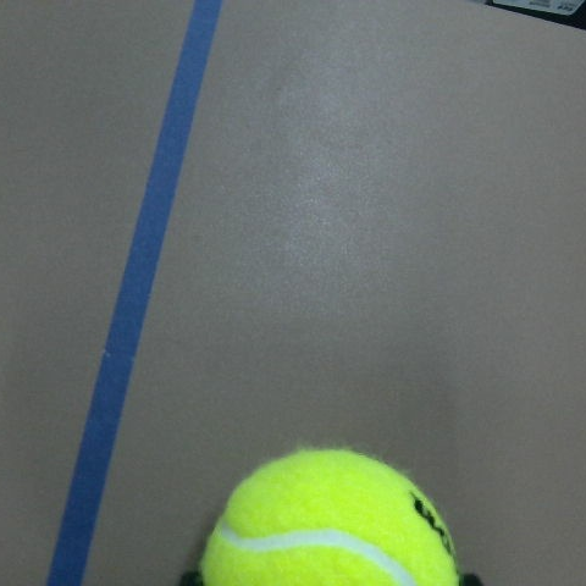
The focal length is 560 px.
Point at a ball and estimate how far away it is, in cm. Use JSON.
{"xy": [330, 519], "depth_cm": 13.1}
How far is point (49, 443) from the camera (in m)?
0.174
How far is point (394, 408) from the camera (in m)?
0.190
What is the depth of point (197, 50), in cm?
21.0
